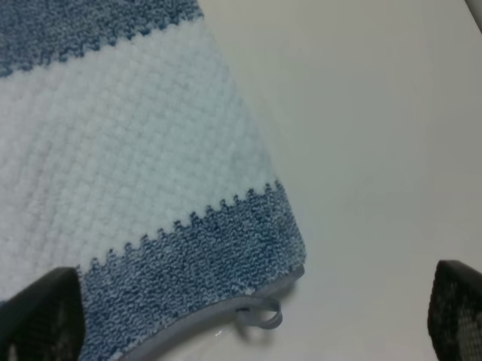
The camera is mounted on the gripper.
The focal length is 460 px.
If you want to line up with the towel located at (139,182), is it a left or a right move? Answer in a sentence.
With respect to the fingers, the towel located at (139,182) is located on the left.
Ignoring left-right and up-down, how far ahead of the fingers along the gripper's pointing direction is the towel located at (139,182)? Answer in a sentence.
Ignoring sideways offset, the towel located at (139,182) is ahead of the fingertips along the gripper's axis by 10.6 centimeters.
